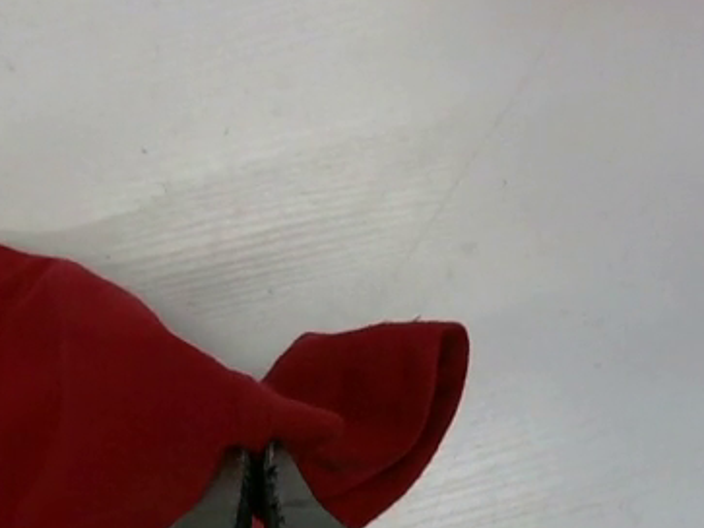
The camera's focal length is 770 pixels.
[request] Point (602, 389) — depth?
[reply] 347 millimetres
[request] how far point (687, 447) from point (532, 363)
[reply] 82 millimetres
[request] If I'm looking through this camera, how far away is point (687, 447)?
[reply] 351 millimetres
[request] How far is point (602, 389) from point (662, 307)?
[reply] 45 millimetres
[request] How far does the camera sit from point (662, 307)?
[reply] 354 millimetres
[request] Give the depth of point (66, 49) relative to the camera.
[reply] 317 millimetres
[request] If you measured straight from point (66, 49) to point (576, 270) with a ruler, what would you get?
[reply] 238 millimetres
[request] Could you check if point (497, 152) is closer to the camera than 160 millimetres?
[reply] Nope
